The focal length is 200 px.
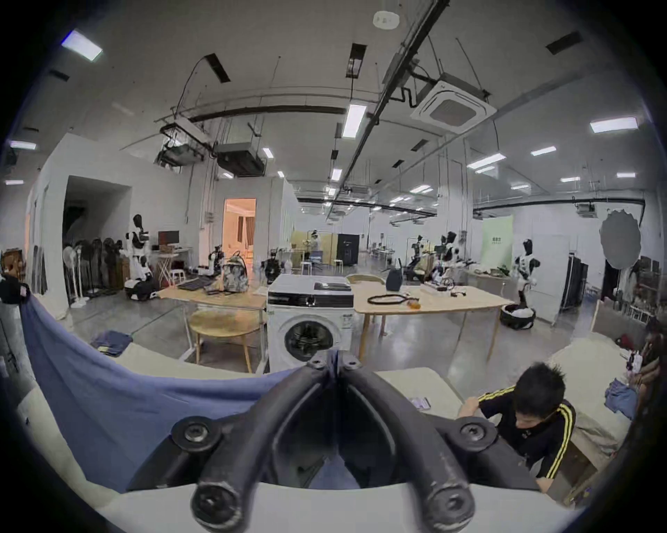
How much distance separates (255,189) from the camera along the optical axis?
5666 millimetres

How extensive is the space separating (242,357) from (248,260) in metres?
5.099

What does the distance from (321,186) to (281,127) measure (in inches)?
128.37

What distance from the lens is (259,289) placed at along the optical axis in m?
1.616

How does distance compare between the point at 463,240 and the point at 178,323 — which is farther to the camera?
the point at 463,240

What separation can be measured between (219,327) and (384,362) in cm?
164.1

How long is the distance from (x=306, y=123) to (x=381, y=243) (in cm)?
552.7

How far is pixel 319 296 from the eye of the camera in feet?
4.180

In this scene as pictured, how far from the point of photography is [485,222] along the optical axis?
160.18 inches

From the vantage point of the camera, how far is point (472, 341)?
217.1 centimetres

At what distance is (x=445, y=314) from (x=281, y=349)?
3221 millimetres

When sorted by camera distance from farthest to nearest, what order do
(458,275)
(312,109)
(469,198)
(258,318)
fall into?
(469,198) > (458,275) > (312,109) > (258,318)

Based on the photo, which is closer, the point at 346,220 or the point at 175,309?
the point at 175,309

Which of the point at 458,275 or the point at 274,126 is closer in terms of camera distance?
the point at 458,275

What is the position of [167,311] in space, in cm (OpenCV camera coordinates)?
(-261.2, 71.0, 233.2)

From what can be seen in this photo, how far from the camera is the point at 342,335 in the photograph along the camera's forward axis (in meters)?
1.338

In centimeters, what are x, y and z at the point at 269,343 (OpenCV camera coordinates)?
(-45.6, 55.2, 129.9)

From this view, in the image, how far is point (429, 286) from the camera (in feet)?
6.101

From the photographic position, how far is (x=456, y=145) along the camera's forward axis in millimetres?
5111

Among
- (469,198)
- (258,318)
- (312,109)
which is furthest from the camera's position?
(469,198)

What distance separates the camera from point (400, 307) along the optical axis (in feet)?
4.571

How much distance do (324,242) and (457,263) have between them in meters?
5.220

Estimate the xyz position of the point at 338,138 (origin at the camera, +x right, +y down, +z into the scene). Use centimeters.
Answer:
(20.8, -493.7, 661.6)
